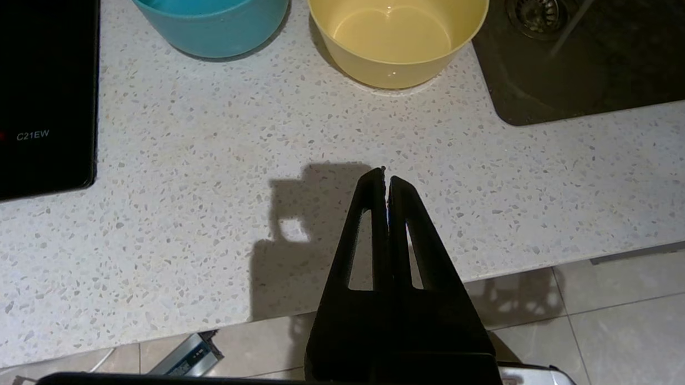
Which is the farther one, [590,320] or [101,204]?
[590,320]

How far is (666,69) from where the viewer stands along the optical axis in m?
0.301

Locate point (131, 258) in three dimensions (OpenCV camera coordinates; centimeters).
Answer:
(-14.1, 4.5, 24.3)

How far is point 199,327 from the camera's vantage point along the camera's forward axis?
0.760 feet

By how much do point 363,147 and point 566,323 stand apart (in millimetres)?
993

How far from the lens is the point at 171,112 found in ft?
0.911

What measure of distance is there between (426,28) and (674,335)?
117.6 centimetres

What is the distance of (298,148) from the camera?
0.881 ft

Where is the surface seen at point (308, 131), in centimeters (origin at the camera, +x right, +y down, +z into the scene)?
(-2.5, -4.5, 27.3)

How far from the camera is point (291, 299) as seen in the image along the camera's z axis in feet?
0.775

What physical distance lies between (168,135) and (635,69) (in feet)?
1.255

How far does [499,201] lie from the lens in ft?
0.848

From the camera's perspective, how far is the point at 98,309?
0.233 m

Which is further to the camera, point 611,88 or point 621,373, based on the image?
point 621,373

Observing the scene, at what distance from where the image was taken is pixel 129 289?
0.237 m

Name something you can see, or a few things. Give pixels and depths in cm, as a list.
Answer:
- yellow bowl (396,36): 29.9 cm

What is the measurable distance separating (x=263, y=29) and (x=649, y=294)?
4.041 ft

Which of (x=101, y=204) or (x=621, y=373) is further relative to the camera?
(x=621, y=373)
